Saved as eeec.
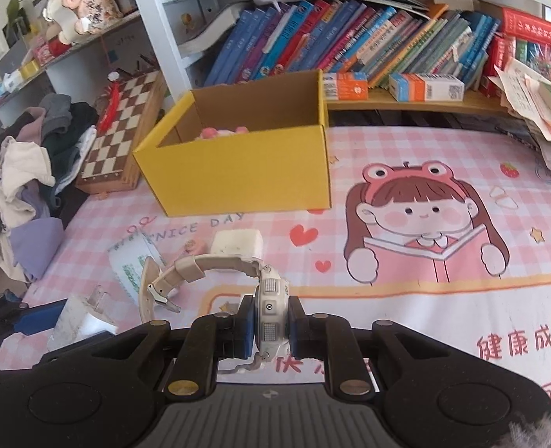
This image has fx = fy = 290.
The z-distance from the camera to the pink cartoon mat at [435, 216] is 32.6 centimetres.
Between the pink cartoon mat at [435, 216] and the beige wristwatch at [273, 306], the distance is 29.0 centimetres.
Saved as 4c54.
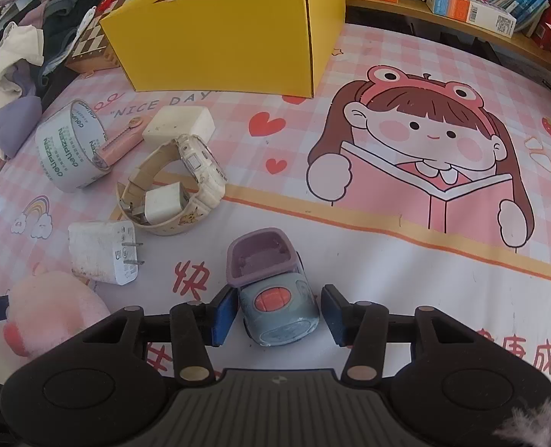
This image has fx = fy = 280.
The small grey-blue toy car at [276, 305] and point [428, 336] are 6.6 centimetres apart.
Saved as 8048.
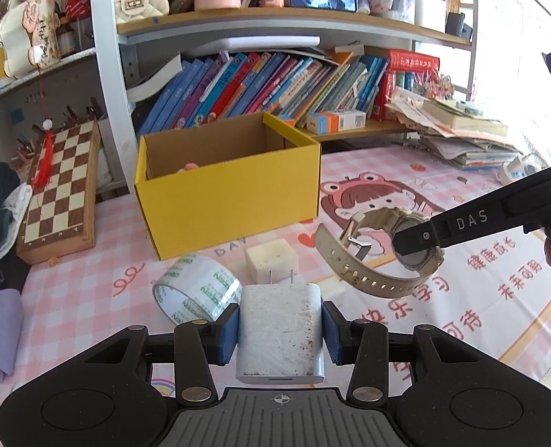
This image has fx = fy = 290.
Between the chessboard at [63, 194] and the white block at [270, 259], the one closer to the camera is the white block.
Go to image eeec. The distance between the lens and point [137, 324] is 29.7 centimetres.
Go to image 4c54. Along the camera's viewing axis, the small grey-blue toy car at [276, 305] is 11.7 centimetres out.
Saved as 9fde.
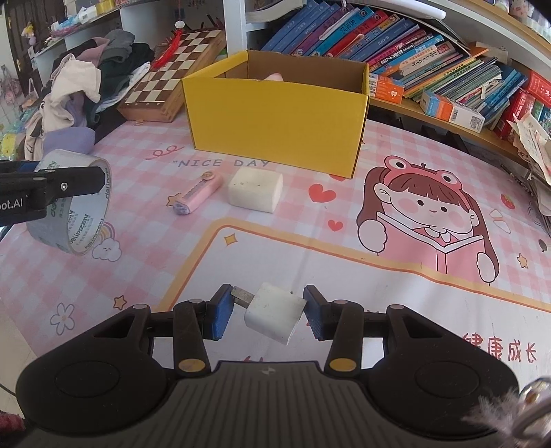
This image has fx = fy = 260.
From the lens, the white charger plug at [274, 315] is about 12.2 centimetres away.
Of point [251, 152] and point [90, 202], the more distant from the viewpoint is point [251, 152].
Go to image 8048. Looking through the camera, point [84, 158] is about 43.6 centimetres away.
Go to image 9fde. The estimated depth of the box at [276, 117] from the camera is 29.2 centimetres.
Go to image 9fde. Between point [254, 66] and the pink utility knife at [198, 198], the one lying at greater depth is point [254, 66].
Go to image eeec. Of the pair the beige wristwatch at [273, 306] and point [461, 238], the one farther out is point [461, 238].
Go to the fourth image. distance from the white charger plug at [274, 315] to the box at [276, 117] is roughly 24.7 centimetres
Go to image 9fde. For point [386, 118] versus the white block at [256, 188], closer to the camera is the white block at [256, 188].
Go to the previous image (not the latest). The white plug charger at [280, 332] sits 12.3 centimetres from the camera.
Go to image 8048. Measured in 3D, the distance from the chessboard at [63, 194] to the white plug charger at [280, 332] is 46.0 centimetres.
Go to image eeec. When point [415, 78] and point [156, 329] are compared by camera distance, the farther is point [415, 78].
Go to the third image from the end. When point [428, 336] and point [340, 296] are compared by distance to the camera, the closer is point [428, 336].
